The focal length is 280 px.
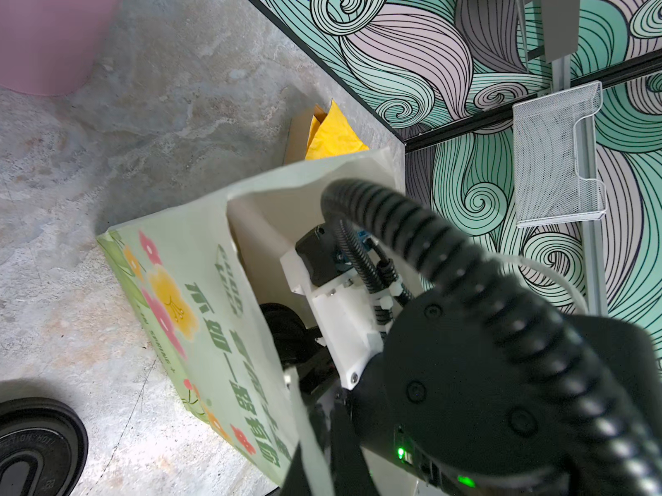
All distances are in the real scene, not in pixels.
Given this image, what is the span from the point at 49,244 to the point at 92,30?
172 mm

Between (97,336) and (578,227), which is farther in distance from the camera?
(578,227)

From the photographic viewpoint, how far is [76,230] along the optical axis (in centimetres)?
26.4

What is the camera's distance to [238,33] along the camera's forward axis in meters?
0.430

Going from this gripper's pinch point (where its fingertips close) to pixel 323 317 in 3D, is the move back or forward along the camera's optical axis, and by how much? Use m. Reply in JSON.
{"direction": "forward", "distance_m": 0.075}

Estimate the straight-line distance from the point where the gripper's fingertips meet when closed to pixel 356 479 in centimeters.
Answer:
3.4

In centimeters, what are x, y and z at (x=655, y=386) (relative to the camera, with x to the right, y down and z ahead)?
(8.3, 3.3, 7.1)

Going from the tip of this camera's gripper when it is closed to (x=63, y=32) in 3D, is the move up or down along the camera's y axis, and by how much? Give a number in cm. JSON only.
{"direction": "up", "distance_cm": 19.3}

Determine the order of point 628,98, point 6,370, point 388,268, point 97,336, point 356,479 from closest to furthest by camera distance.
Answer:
point 356,479 < point 388,268 < point 6,370 < point 97,336 < point 628,98

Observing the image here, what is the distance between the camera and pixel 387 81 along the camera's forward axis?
0.672m

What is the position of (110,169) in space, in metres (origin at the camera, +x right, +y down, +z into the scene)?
(-0.230, -0.076, 0.289)

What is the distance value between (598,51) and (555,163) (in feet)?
0.710

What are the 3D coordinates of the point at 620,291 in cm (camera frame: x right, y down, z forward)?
(60.7, 8.5, 58.6)

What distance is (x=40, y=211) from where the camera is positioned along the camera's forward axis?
0.246 metres

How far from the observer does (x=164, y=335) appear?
0.249 metres

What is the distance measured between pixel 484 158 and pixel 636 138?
0.286 metres

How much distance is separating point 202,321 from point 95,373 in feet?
0.629

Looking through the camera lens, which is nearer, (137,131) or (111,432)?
(111,432)

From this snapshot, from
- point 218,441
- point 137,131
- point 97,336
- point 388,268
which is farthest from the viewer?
point 218,441

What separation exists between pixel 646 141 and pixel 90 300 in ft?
3.223

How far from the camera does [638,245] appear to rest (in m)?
0.580

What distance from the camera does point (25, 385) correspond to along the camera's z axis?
229mm

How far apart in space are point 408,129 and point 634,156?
50.5 cm

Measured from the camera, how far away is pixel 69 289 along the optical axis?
25.6 centimetres

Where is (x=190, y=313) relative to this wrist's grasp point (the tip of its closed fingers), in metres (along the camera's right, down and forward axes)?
(-0.090, -0.012, 0.084)

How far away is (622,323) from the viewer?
8.1 cm

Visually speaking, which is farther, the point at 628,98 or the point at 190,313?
the point at 628,98
